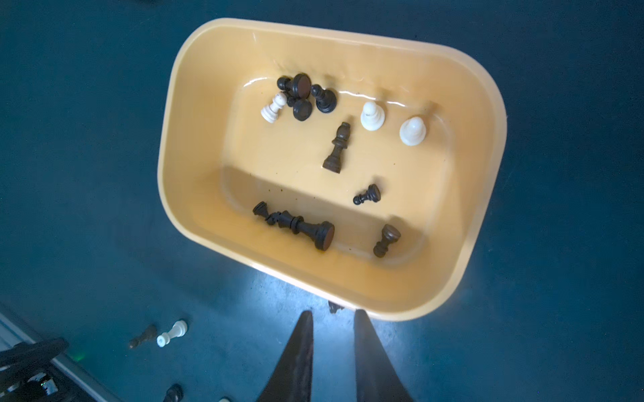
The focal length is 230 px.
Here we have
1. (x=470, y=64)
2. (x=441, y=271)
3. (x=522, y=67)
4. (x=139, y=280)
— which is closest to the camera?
(x=470, y=64)

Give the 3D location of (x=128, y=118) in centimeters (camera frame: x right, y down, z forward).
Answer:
(-26.0, -9.8, 29.8)

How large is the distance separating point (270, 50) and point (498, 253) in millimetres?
247

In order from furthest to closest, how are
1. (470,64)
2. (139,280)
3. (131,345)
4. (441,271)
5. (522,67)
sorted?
(139,280) → (131,345) → (522,67) → (441,271) → (470,64)

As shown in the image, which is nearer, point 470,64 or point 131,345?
point 470,64

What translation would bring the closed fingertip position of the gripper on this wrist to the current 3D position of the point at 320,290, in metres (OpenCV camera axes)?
(-0.004, 0.011, 0.066)

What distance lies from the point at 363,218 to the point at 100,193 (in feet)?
1.220

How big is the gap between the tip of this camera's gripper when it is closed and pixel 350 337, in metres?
0.159

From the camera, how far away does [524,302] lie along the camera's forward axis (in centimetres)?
18.6

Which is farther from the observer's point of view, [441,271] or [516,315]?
[516,315]

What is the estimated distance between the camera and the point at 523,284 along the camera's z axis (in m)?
0.186

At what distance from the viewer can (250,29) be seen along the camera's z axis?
0.550ft

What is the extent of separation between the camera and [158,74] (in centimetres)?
28.2

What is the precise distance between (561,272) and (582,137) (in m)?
0.099

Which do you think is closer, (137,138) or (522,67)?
(522,67)

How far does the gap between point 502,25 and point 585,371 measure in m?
0.264

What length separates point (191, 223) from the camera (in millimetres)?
198

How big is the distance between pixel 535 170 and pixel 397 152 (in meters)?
0.106

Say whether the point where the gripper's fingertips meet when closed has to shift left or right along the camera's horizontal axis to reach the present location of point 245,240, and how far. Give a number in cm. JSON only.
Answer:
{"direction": "left", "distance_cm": 7.1}

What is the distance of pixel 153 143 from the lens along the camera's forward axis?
0.289 meters

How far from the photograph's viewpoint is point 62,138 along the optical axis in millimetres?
336

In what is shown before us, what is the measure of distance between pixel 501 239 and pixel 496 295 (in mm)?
46

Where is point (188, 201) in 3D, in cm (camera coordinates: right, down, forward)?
(-12.7, 0.3, 20.9)

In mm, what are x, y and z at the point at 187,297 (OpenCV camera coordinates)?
(-174, 117, 285)

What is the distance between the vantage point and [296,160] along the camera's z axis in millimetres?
232

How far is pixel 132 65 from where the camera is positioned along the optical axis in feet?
0.956

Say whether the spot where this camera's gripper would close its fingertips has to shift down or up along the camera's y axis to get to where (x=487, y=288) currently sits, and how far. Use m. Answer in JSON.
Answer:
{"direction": "down", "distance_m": 0.022}
